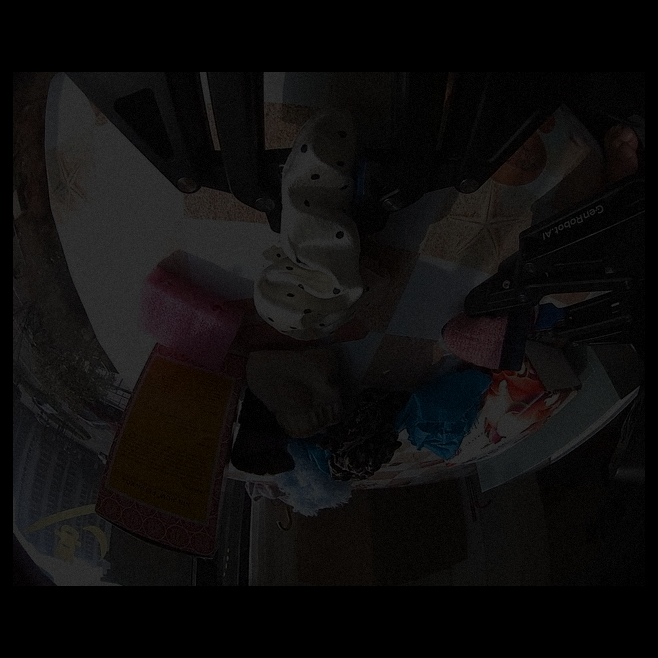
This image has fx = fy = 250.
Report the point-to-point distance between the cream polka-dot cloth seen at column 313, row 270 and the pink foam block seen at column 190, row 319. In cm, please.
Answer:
approximately 9.2cm
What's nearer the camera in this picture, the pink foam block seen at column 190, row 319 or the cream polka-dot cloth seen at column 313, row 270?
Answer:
the cream polka-dot cloth
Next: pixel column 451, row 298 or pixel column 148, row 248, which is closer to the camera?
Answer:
pixel column 148, row 248
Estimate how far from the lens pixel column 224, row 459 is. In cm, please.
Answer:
approximately 13.5cm
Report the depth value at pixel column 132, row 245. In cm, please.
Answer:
approximately 12.0cm
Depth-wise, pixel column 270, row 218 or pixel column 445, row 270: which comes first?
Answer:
pixel column 270, row 218
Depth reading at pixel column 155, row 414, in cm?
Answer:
approximately 13.1cm
